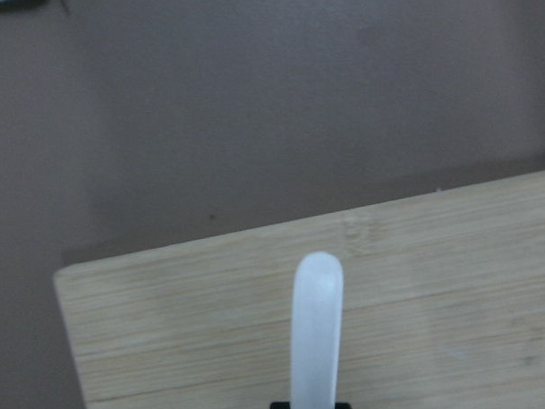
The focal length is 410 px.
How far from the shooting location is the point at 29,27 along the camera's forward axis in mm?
223

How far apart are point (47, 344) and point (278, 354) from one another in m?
0.135

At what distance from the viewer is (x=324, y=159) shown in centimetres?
21.3

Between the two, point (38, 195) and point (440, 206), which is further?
point (38, 195)

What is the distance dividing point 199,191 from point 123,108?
0.060 m

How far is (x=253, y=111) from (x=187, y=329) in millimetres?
115

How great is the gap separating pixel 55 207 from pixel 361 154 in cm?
16.8

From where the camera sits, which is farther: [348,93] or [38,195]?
[38,195]

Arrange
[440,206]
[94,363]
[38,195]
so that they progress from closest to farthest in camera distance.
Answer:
[440,206] < [94,363] < [38,195]

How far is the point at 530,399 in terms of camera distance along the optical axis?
193 mm

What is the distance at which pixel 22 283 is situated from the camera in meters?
0.235

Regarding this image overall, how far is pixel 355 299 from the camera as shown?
0.647 ft

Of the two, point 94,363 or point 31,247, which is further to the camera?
point 31,247

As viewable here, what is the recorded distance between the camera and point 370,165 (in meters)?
0.210

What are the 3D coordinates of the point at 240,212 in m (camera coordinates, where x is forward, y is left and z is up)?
(0.219, 0.017, -0.004)

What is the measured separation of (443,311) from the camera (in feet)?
0.635

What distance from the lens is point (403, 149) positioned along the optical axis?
0.208m

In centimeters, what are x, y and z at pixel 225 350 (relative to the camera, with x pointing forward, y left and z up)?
(20.4, 2.3, -7.2)

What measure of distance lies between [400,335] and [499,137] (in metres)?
0.108

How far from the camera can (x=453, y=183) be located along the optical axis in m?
0.206

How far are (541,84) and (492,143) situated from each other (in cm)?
3.6

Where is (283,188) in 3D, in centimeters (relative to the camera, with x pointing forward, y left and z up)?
(21.6, -0.6, 0.8)

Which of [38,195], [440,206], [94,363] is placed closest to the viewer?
[440,206]
